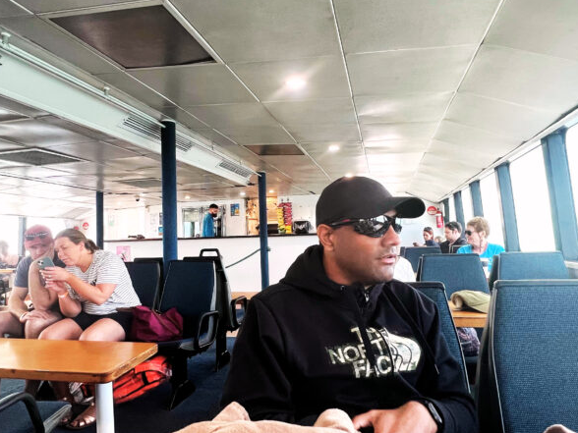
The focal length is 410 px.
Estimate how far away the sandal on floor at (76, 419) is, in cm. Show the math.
Edge pixels: (62, 424), (95, 414)
Physical size ~ 25.1 cm
Size in the image = sqrt((95 - 62)**2 + (424 - 414)**2) = 34 px
Distance from the camera = focal length * physical size / size in the image = 410 * 25.1 / 34 = 302.7 cm
